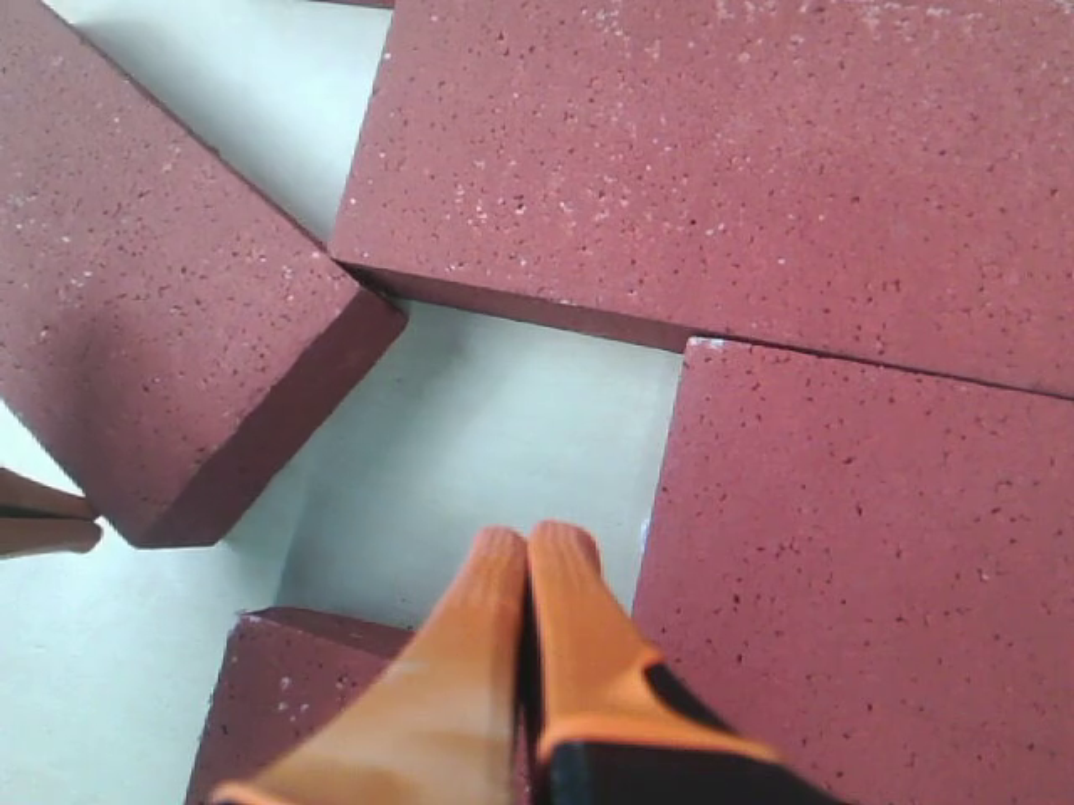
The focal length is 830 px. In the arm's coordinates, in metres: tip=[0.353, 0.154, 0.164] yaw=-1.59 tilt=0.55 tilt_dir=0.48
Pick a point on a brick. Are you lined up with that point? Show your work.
Brick: pixel (185, 336)
Where the gripper would land: (649, 525)
Error right in the image ≈ -0.167 m
Error up in the image ≈ 0.061 m
Image right, in the arm's axes = (cos(yaw), sin(yaw)) = (cos(-1.59), sin(-1.59)) = (-0.019, -1.000)
Image up, in the arm's axes = (-sin(yaw), cos(yaw)) = (1.000, -0.019)
Move = error right × image right + error up × image up = -0.167 × (-0.019, -1.000) + 0.061 × (1.000, -0.019) = (0.064, 0.166) m
Target = tip + move = (0.353, 0.154) + (0.064, 0.166) = (0.417, 0.320) m
Distance to move = √(0.064² + 0.166²) = 0.178 m
Lined up (within 0.02 m)? 0.178 ≥ 0.02, so no
